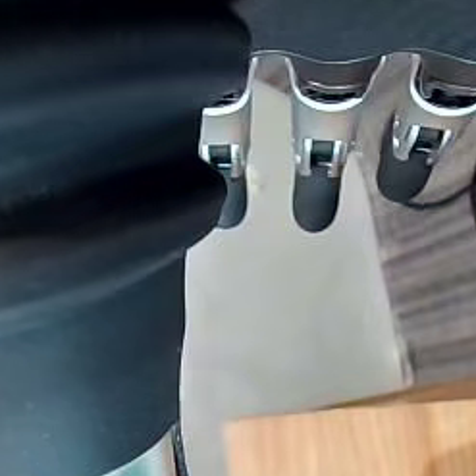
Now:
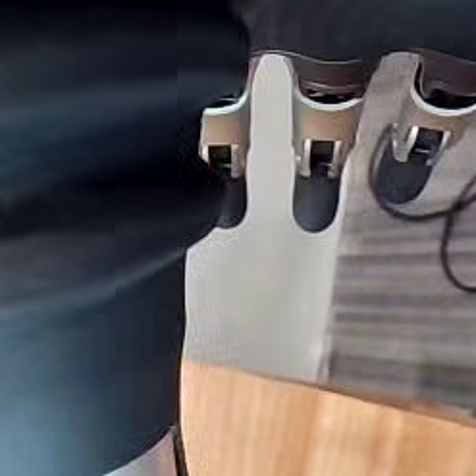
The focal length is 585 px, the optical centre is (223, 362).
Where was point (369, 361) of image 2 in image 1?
[445, 346]
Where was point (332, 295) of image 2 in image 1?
[389, 299]
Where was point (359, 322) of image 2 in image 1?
[423, 314]
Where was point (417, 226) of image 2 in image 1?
[445, 209]
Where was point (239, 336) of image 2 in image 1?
[321, 364]
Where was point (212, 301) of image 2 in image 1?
[286, 344]
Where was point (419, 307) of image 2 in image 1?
out of view
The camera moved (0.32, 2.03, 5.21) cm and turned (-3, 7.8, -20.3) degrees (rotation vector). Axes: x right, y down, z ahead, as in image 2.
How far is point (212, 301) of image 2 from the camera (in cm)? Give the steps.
Match in image 1: (286, 344)
Lens distortion: small
Corrected for the turn = (286, 344) rotated by (3, -7.8, 20.3) degrees = (215, 323)
Disparity in y = 323 - 301 = 22 px
Pixels from centre = 323 - 362 = -39 px
Depth = (focal length * move down - pixels from centre * move ahead) / disparity = (585 * 2.03 - (-39) * 5.21) / 22 = (1187.55 - (-203.19)) / 22 = 1390.74 / 22 = 63.2 cm
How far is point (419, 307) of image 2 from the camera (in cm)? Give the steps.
Match in image 1: out of view, so can't triangulate
Depth: about 68.5 cm
